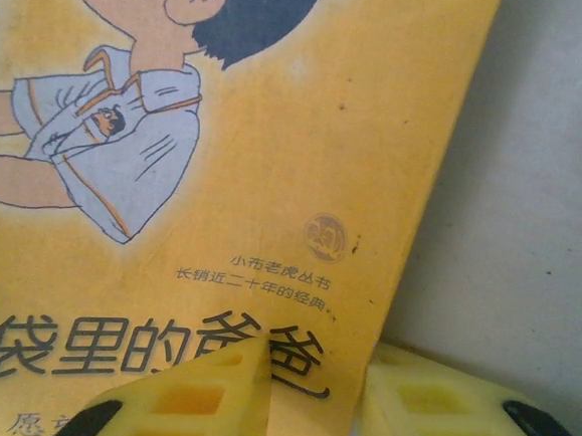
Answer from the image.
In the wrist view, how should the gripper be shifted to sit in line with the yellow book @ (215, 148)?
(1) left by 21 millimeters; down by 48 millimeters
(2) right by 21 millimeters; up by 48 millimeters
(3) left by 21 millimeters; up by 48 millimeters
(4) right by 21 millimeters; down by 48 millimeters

3

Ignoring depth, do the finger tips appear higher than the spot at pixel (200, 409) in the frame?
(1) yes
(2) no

1

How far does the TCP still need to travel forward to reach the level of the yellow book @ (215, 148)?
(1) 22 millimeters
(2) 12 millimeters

2

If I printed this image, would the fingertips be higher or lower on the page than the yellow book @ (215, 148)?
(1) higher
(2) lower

2

